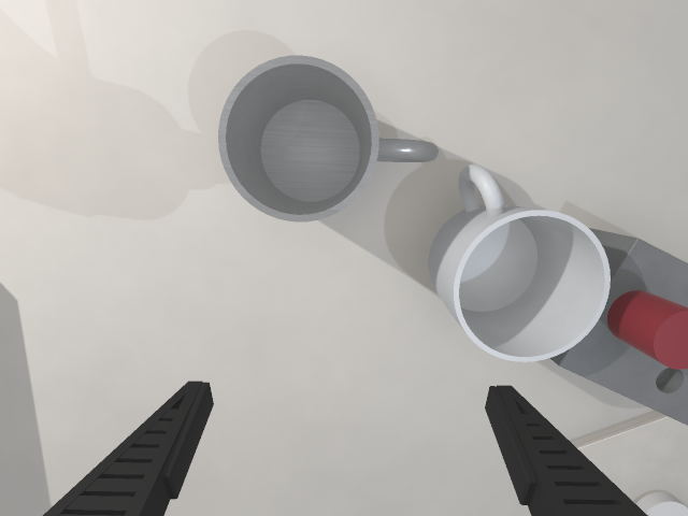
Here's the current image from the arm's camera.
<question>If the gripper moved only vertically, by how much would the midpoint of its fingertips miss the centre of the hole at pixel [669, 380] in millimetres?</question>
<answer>219</answer>
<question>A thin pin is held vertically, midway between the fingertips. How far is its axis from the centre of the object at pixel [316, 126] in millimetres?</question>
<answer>84</answer>
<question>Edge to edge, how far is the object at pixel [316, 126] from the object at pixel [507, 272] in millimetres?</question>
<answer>20</answer>
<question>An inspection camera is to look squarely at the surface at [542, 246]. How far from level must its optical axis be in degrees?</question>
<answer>4</answer>
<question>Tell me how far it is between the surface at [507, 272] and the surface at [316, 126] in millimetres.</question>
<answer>172</answer>
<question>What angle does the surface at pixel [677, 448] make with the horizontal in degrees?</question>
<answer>0</answer>
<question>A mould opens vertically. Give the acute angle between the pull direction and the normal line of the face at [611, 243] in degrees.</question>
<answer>90</answer>
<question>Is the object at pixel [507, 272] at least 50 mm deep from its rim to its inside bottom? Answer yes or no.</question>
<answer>yes</answer>
